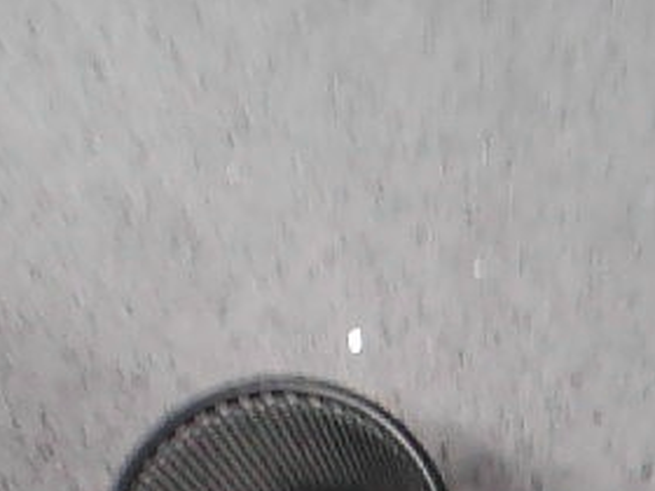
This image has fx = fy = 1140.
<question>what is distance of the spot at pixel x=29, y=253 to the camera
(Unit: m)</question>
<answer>~0.433 m.</answer>
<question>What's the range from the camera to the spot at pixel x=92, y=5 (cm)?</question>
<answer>~48.6 cm.</answer>
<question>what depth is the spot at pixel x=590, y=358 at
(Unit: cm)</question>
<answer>~38.0 cm.</answer>
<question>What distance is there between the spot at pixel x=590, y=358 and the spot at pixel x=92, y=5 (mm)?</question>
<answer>~255 mm.</answer>
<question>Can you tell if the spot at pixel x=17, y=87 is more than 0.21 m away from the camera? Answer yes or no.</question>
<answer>Yes.</answer>
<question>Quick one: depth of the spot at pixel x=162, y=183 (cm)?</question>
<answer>~43.9 cm.</answer>
